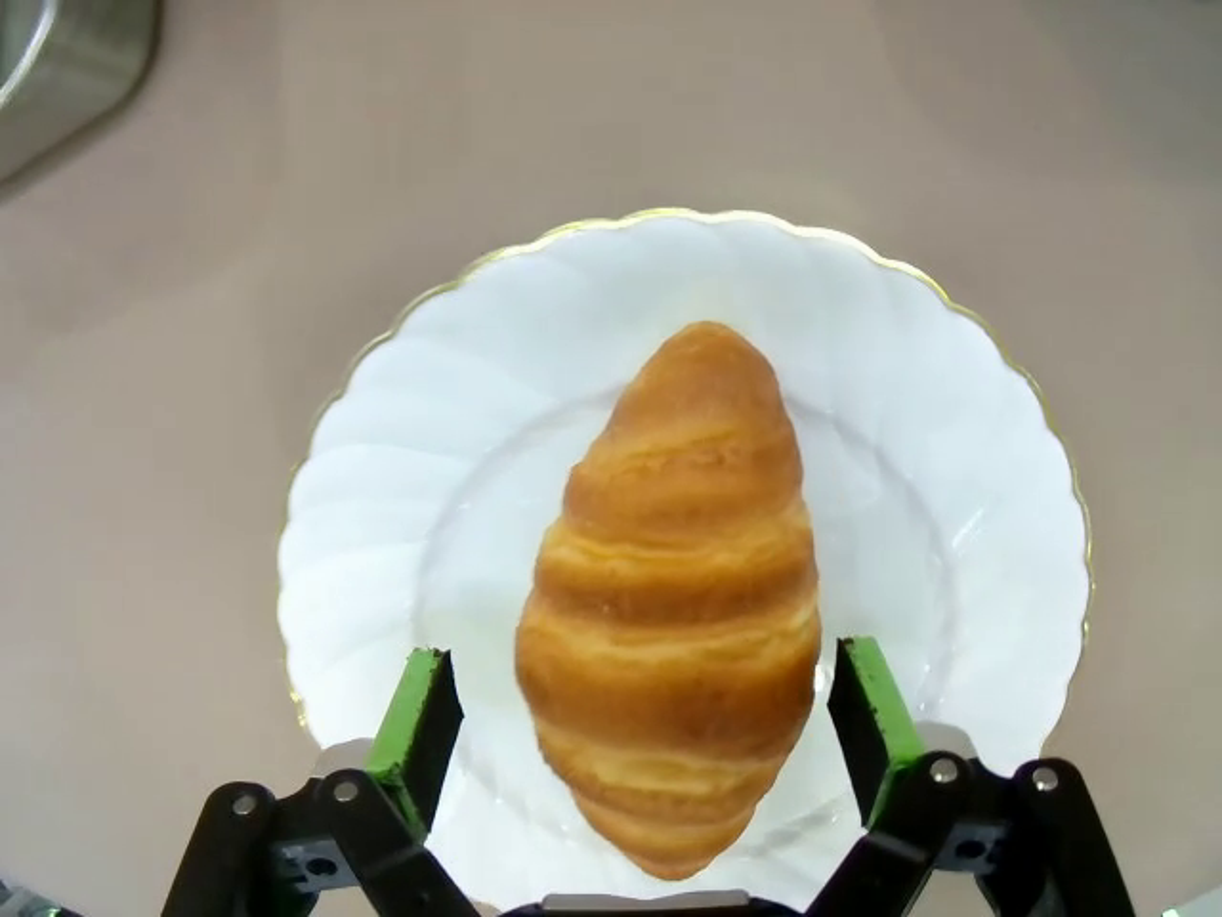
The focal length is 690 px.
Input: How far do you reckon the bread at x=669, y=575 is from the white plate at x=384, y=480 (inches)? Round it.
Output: 3 in
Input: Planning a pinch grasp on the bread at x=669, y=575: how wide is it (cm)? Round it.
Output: 6 cm
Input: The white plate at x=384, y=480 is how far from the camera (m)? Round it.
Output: 0.17 m
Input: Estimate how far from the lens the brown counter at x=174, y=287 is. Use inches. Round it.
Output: 7 in
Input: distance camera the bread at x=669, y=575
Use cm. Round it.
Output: 13 cm
